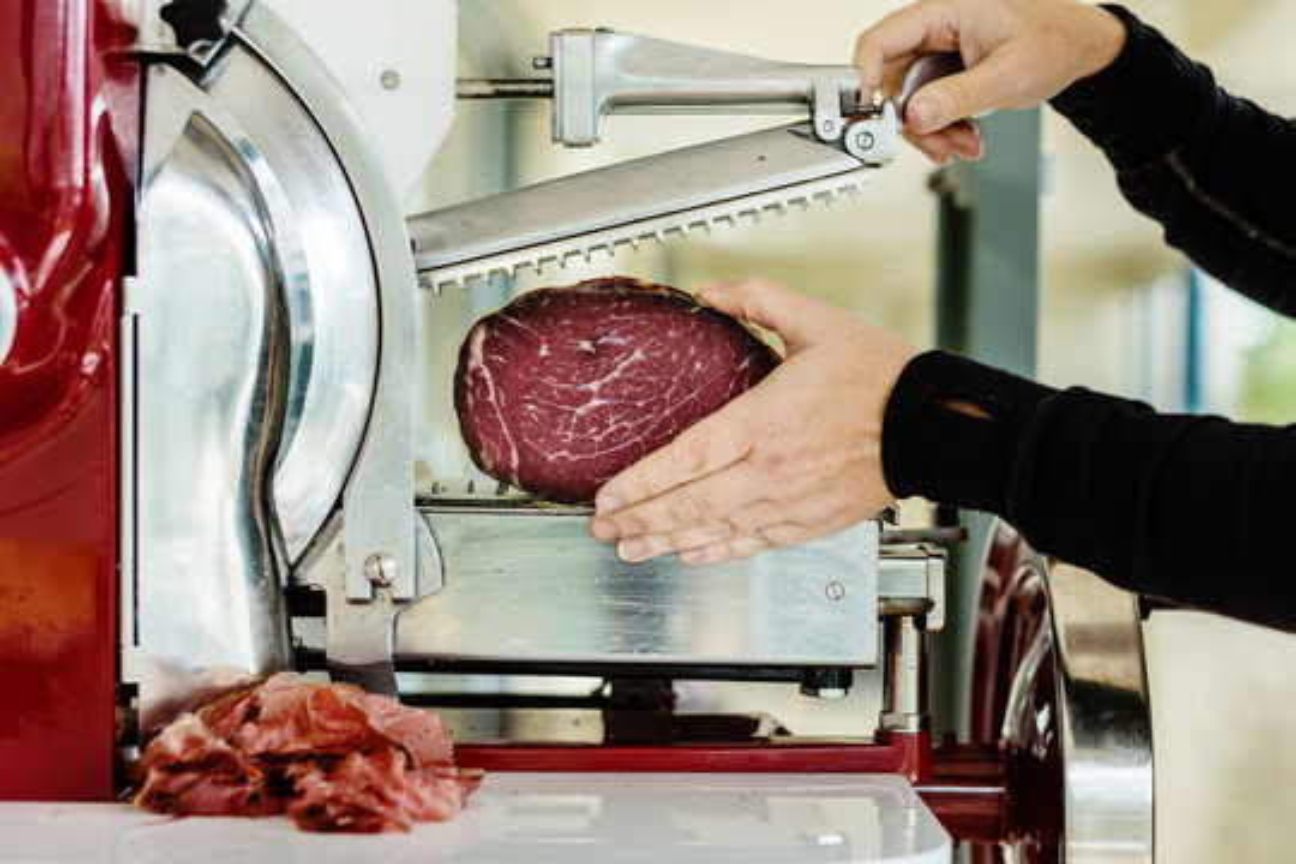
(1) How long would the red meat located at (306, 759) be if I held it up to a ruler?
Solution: around 0.6 feet
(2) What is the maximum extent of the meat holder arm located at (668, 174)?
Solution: around 0.9 feet
